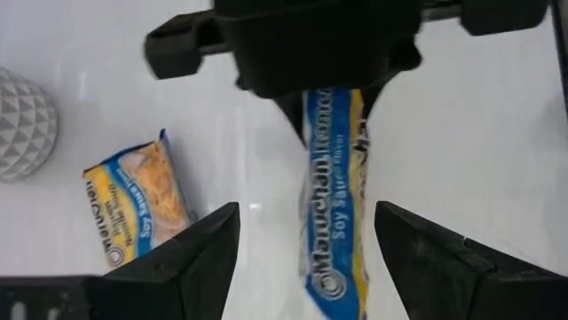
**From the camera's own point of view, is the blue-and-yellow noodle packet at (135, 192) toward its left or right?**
left

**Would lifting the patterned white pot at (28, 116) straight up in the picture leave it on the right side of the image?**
no

